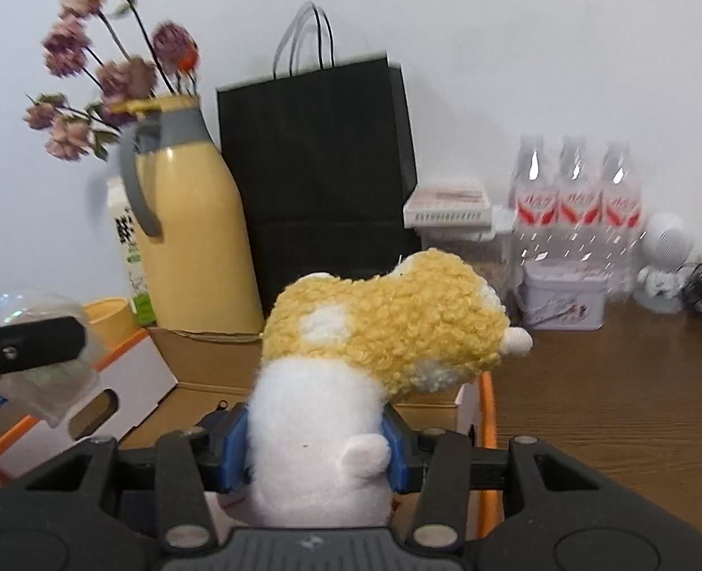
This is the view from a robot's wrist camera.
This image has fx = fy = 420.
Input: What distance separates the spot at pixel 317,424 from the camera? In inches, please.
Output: Roughly 4.4 in
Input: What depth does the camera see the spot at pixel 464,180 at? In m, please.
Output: Roughly 0.579 m
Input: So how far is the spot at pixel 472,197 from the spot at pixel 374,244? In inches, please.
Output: Roughly 5.3 in
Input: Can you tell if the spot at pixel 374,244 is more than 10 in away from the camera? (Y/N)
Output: Y
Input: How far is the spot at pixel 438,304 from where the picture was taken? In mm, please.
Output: Roughly 143 mm
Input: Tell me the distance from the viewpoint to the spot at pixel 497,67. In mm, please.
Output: Roughly 503 mm
